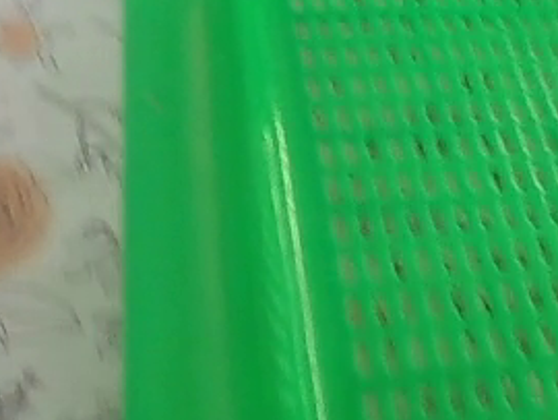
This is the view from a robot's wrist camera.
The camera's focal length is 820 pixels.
Operator: The surface at [302, 7]: less than 0.66 m from camera? Return JSON.
Robot: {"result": true}
Operator: The surface at [65, 270]: less than 0.46 m from camera? Return JSON.
Robot: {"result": true}
Operator: The surface at [552, 212]: less than 0.13 m from camera? Return JSON.
Robot: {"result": false}
